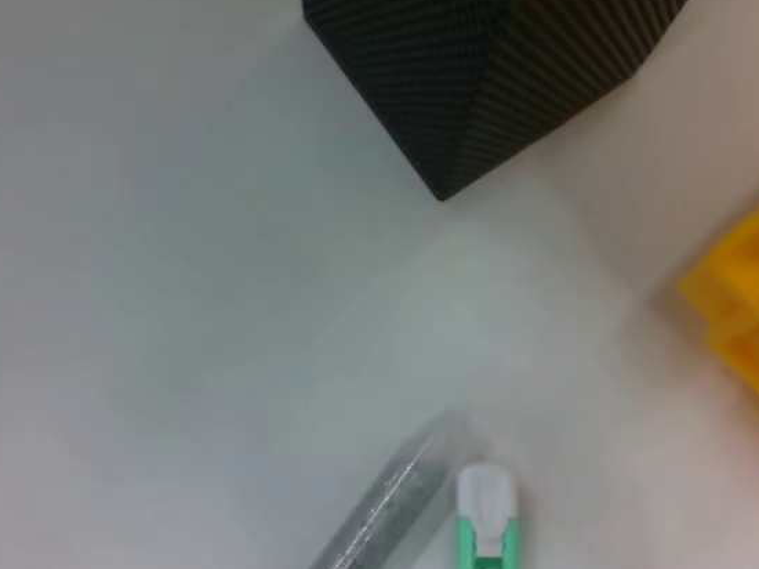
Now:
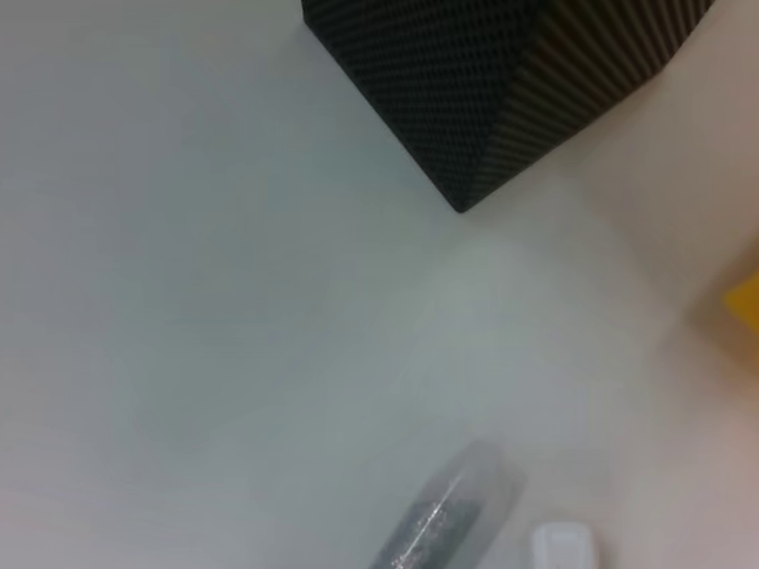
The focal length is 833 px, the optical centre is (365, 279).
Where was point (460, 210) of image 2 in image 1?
[441, 199]
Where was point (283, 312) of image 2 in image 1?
[275, 287]
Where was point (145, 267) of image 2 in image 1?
[149, 241]
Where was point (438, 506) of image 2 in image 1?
[409, 465]
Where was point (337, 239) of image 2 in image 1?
[327, 221]
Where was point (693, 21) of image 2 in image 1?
[658, 30]
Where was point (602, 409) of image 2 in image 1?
[564, 385]
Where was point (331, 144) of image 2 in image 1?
[325, 133]
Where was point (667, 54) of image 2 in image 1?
[636, 60]
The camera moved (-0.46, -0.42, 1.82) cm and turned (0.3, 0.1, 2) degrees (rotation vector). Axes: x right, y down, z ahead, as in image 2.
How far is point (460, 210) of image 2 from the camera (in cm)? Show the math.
Match in image 1: (441, 199)
Lens distortion: small
Without the rotation = (441, 199) rotated by (-0.3, -0.1, -2) degrees = (437, 201)
Disparity in x = 437 − 460 = -23 px
Pixels from centre = 437 − 365 = 72 px
Depth = (focal length × move right − pixels from centre × move ahead) ÷ disparity = (833 × (-0.46) − 72 × 1.82) ÷ (-23) = (-383.18 − 131.04) ÷ (-23) = -514.22 ÷ (-23) = 22.4 cm
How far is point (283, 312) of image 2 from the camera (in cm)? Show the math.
Match in image 1: (275, 287)
Lens distortion: small
Without the rotation = (275, 287) rotated by (-0.3, -0.1, -2) degrees = (274, 295)
Disparity in y = 295 − 312 = -17 px
Pixels from centre = 295 − 279 = 16 px
Depth = (focal length × move down − pixels from centre × move ahead) ÷ disparity = (833 × (-0.42) − 16 × 1.82) ÷ (-17) = (-349.86 − 29.12) ÷ (-17) = -378.98 ÷ (-17) = 22.3 cm
